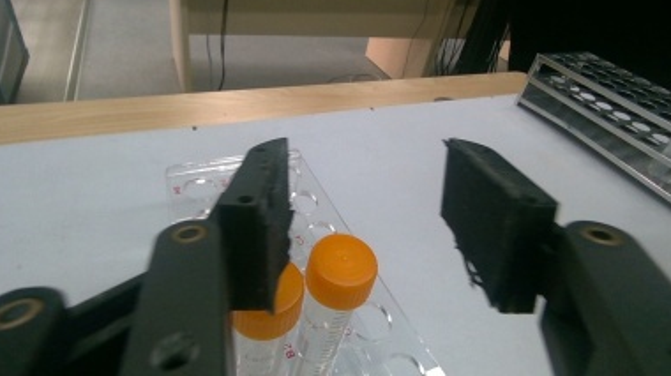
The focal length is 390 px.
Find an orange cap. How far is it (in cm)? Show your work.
Position in the image: (343, 263)
Opposite edges: (329, 305), (352, 237)
Span in the image = √((352 − 329)² + (305 − 237)²) = 72 px
Real span ≈ 2.1 cm
Depth = focal length × real span ÷ span in the image = 390 × 2.1 ÷ 72 = 11.4 cm
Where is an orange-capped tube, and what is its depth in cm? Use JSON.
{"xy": [262, 327], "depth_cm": 9.4}
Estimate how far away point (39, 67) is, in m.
1.694
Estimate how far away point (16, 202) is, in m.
0.261
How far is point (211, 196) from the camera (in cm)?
19.8
